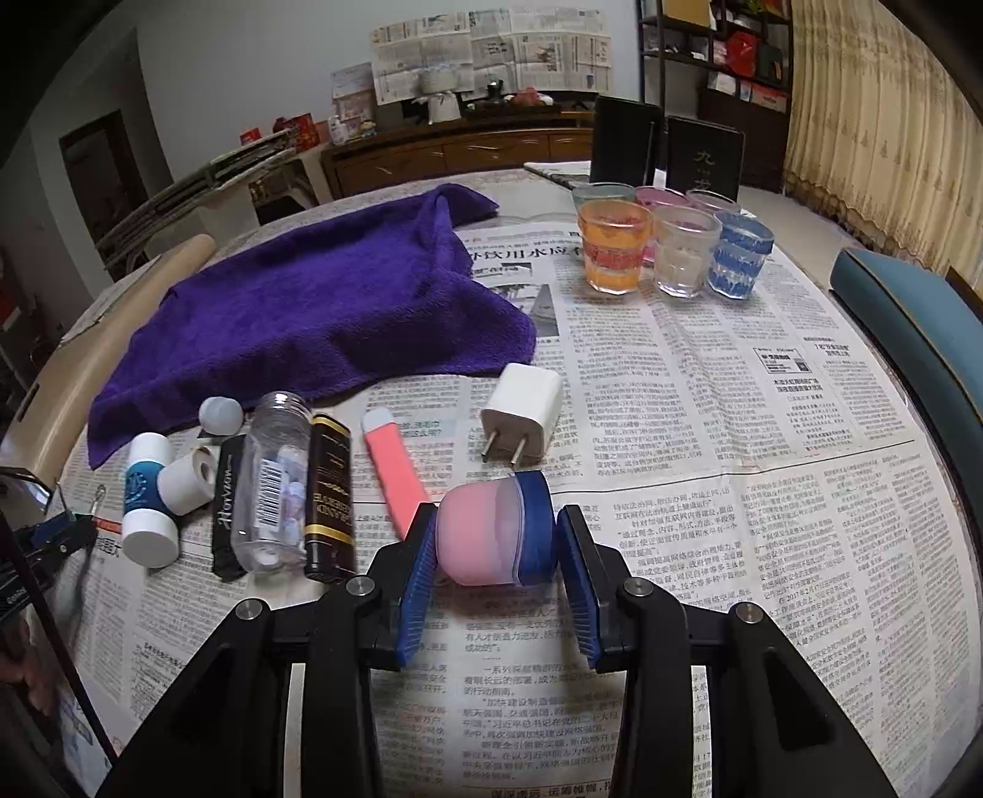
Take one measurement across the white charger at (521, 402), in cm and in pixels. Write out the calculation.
Physical size ≈ 3.6 cm
Endpoints: (511, 452), (530, 366)
Apparent size = sqrt((530 - 511)^2 + (452 - 366)^2) = 88 px
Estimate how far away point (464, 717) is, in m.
0.10
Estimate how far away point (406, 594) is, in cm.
7.3
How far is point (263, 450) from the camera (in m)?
0.13
